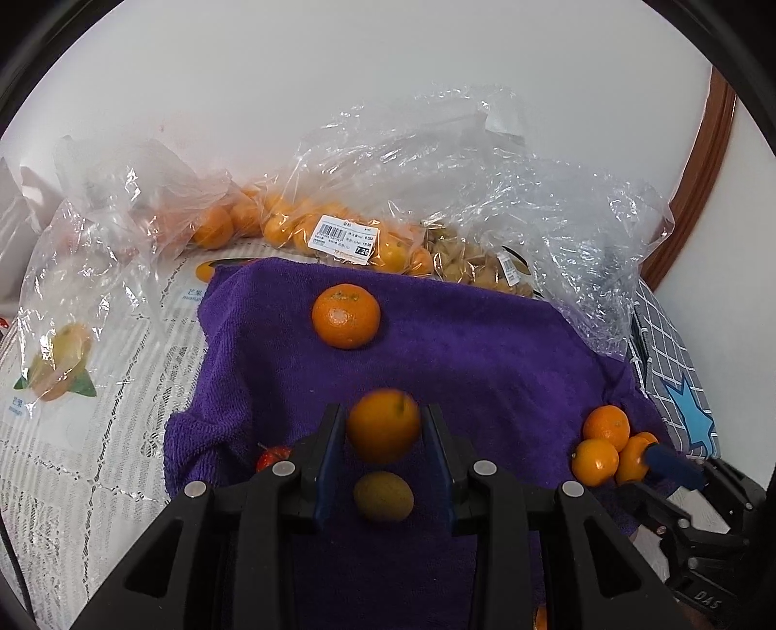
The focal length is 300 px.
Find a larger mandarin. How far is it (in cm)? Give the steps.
Position in the image: (346, 316)
Opposite edges: (311, 316), (380, 316)
Size in pixels = 380 - 311 = 69 px
True size ~ 4.2 cm
Distance from the camera = focal length * true size / size in pixels = 300 * 4.2 / 69 = 18.3 cm
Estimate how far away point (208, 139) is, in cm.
23.9
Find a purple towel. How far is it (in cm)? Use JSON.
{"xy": [485, 359], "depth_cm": 22.0}
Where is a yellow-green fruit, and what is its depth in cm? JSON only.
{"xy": [383, 496], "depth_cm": 10.8}
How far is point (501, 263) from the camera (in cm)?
28.4
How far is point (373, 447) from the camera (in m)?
0.10
